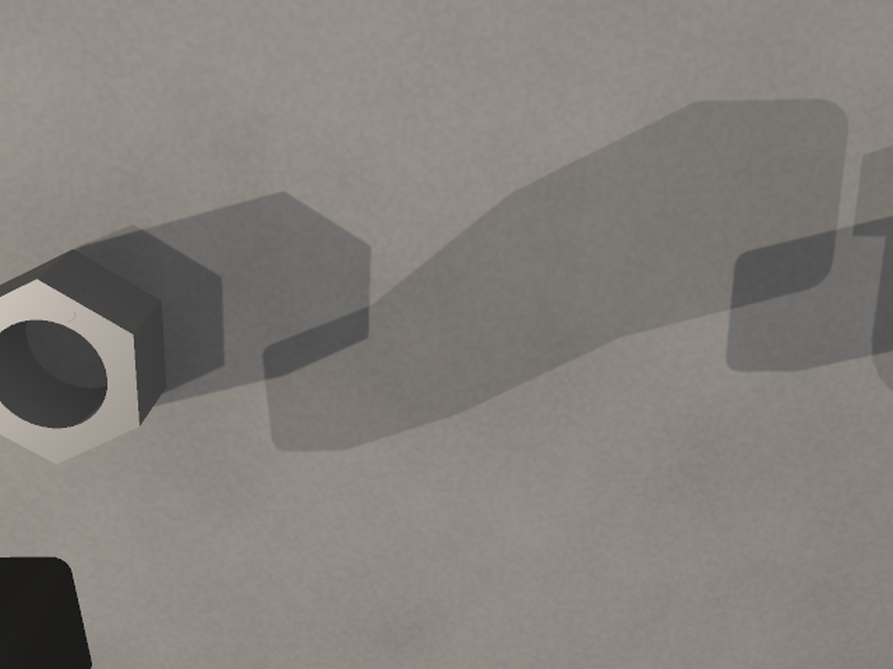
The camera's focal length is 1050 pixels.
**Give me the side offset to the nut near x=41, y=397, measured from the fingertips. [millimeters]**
Left by 54 millimetres.

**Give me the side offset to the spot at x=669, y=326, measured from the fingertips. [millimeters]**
Right by 18 millimetres.

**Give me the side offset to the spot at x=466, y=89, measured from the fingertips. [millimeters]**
Left by 5 millimetres.

